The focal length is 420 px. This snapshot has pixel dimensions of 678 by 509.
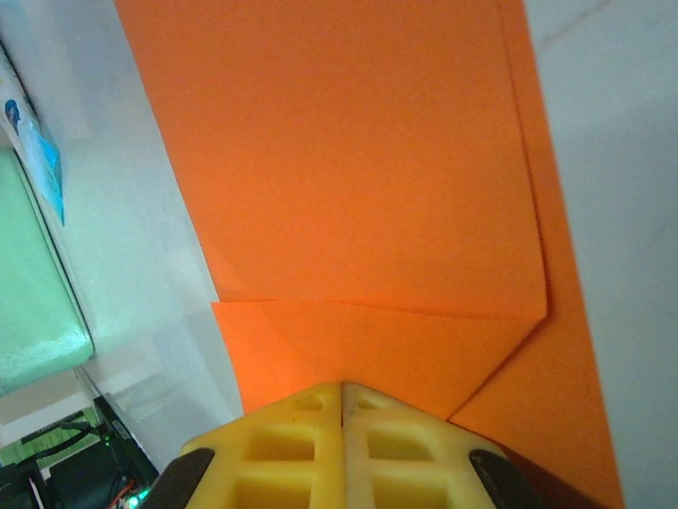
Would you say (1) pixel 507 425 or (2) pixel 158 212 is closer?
(1) pixel 507 425

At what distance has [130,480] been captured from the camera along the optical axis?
0.401 metres

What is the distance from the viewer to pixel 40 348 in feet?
1.211

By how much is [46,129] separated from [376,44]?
0.272 metres

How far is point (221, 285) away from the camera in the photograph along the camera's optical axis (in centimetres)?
12.4

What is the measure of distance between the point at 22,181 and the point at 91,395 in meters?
0.309

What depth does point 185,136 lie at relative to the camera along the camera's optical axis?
0.369ft

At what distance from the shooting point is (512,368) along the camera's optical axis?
0.194 feet

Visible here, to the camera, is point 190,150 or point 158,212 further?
point 158,212

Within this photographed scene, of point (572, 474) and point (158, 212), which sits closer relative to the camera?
point (572, 474)

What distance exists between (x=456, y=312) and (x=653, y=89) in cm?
3.6

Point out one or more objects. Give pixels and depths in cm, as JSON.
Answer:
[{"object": "sheet", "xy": [350, 159], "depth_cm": 7.0}]

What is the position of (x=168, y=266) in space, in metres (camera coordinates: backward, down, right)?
(-0.161, 0.005, -0.065)

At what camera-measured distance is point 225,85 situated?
0.301 ft

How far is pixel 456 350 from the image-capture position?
65 millimetres

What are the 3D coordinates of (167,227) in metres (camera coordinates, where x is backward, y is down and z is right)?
(-0.147, -0.010, -0.060)

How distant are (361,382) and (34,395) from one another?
74.1 centimetres

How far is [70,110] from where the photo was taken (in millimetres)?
199
